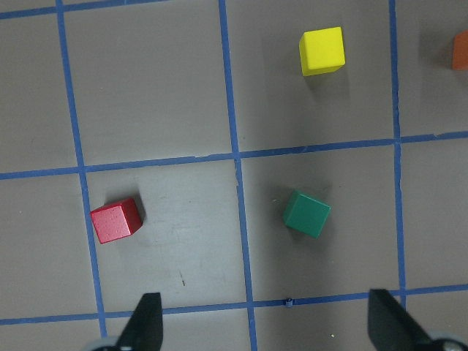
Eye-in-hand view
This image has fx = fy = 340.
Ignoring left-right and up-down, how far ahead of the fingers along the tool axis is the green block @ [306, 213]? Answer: 307 millimetres
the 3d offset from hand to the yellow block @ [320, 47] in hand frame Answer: right 97 millimetres, up 195 millimetres, forward 312 millimetres
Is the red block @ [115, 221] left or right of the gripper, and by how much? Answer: left 184 millimetres
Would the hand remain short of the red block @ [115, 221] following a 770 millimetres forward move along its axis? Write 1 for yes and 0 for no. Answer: 0
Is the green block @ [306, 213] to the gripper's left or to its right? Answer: right
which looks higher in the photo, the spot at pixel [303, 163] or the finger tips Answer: the spot at pixel [303, 163]
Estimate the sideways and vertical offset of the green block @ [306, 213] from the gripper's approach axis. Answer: right 82 millimetres, down 28 millimetres
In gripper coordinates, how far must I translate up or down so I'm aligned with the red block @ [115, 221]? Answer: down 41 millimetres
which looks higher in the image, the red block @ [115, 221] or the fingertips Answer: the red block @ [115, 221]
